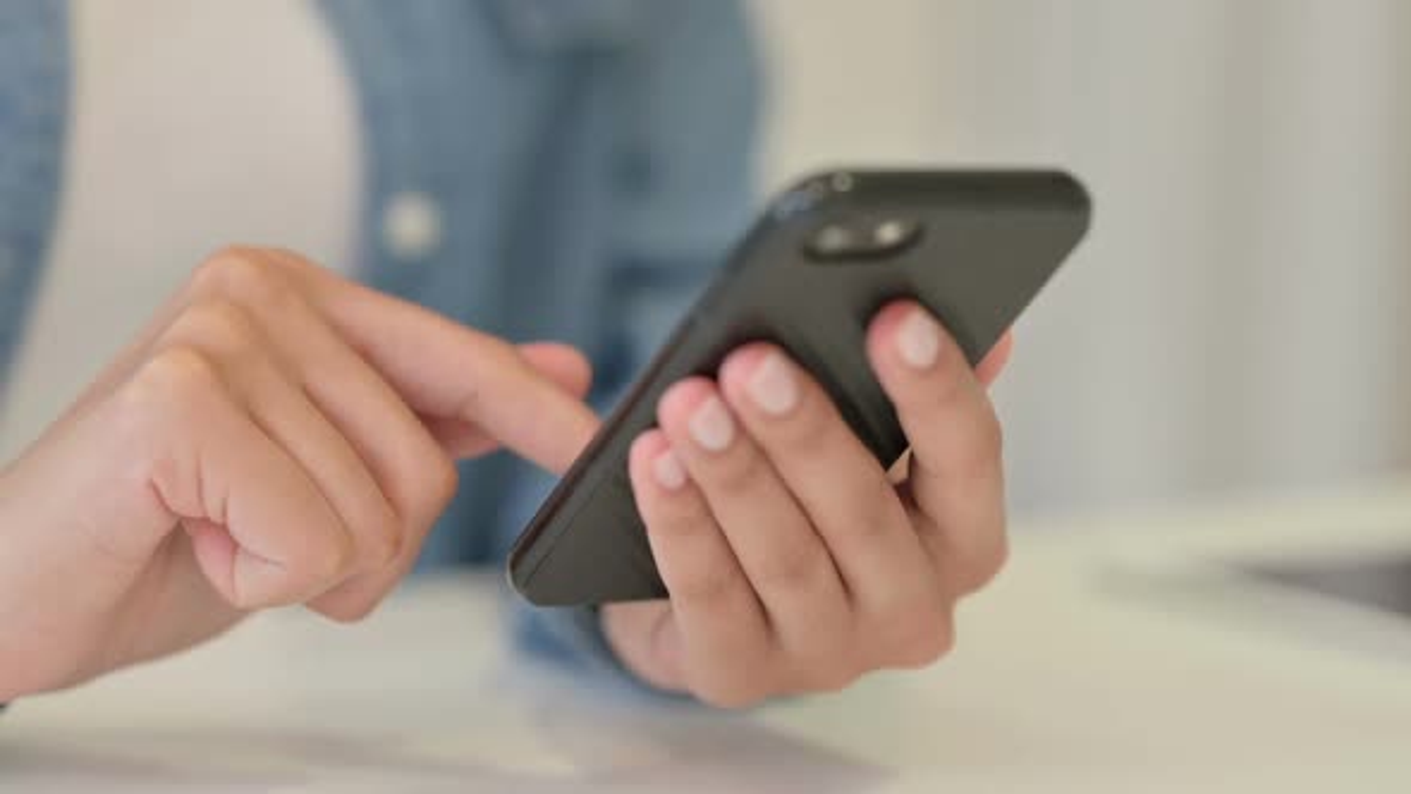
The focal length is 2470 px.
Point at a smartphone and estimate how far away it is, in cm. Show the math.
Pixel: (821, 328)
Edge pixels: (510, 563), (1046, 170)
Size in the image = √((1046 − 510)² + (563 − 170)²) = 665 px
True size ≈ 13.3 cm
Depth = focal length × true size ÷ size in the image = 2470 × 13.3 ÷ 665 = 49.4 cm
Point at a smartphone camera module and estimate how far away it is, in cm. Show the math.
Pixel: (862, 240)
Edge pixels: (804, 247), (919, 230)
Size in the image = √((919 − 804)² + (247 − 230)²) = 116 px
True size ≈ 2.3 cm
Depth = focal length × true size ÷ size in the image = 2470 × 2.3 ÷ 116 = 49.0 cm
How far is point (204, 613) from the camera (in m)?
0.592
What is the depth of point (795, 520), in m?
0.533
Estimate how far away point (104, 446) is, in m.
0.530
